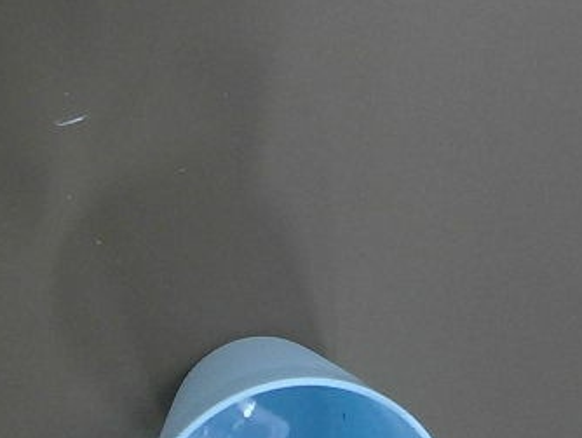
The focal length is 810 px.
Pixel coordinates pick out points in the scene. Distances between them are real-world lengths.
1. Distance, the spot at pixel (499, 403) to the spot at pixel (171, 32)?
approx 16.8 cm
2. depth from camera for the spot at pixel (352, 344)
The spot at pixel (352, 344) sits about 27.5 cm away.
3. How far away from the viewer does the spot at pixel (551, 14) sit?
Estimated at 27.6 cm.
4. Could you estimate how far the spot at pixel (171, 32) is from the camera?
It's about 25.4 cm away.
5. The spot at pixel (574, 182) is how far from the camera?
Estimated at 28.3 cm.
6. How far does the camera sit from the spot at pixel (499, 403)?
The spot at pixel (499, 403) sits about 28.7 cm away.
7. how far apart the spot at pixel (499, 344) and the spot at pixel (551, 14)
About 11.5 cm apart.
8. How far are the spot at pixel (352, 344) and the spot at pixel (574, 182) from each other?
Just about 9.6 cm.
